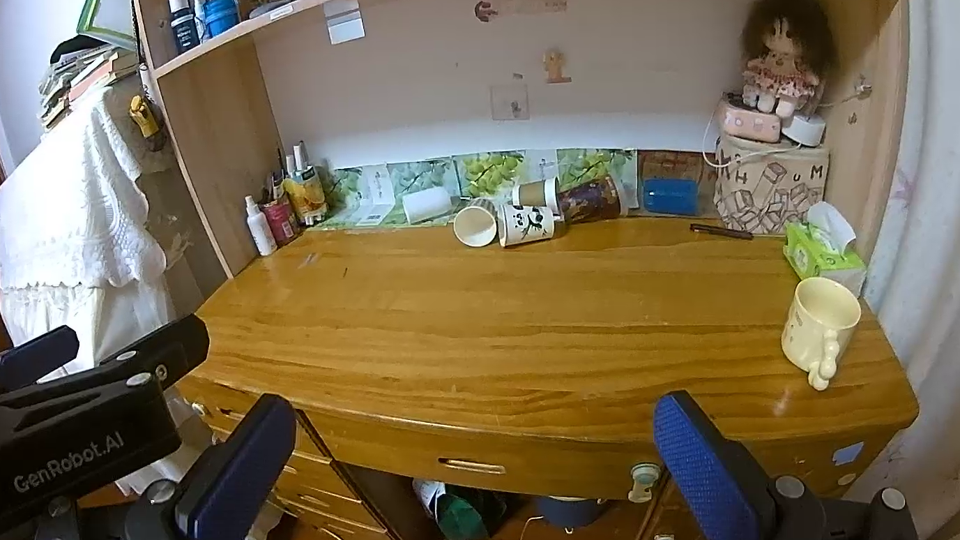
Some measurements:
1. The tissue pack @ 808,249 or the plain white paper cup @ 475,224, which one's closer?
The tissue pack is in front.
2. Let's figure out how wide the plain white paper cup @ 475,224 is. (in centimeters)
The plain white paper cup @ 475,224: about 7.8 cm.
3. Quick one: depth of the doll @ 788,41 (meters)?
Its depth is about 0.480 m.
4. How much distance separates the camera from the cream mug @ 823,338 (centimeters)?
Its depth is about 35.3 cm.
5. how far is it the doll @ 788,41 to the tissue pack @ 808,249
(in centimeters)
Close to 33.8 cm.
